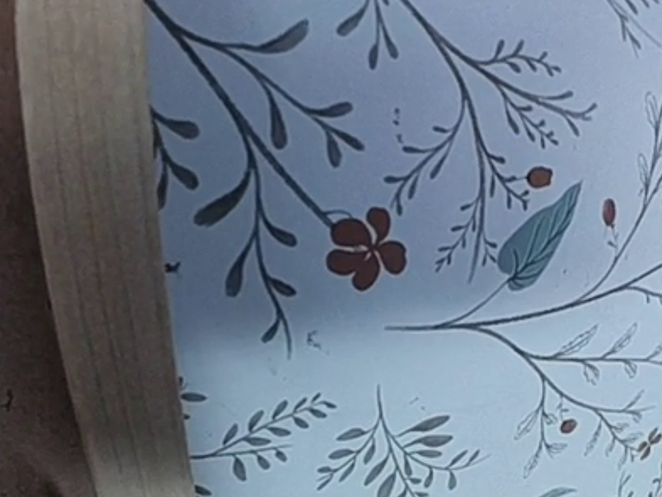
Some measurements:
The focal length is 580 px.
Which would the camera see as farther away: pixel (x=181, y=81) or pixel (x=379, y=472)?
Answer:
pixel (x=379, y=472)
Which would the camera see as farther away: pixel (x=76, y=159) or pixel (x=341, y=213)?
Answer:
pixel (x=341, y=213)
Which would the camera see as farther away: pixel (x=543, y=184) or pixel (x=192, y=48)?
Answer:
pixel (x=543, y=184)
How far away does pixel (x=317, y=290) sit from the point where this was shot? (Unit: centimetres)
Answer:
roughly 12.2 centimeters
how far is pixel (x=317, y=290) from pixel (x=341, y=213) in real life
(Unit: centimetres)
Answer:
roughly 1.7 centimeters
